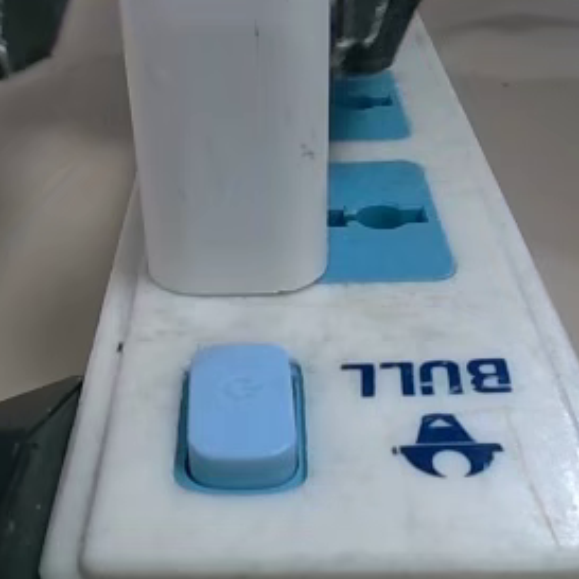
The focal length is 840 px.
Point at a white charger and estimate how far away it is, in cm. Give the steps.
Location: (221, 68)
Edges: (126, 65), (329, 65)
Size in the image = 329 - 126 = 203 px
Physical size: about 2.1 cm
Distance = focal length * physical size / size in the image = 840 * 2.1 / 203 = 8.7 cm
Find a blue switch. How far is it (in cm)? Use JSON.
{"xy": [242, 423], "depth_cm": 8.1}
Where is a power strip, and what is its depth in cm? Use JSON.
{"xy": [524, 512], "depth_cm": 7.6}
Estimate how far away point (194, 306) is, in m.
0.10
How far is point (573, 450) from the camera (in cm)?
8.1
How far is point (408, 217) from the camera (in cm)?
11.6
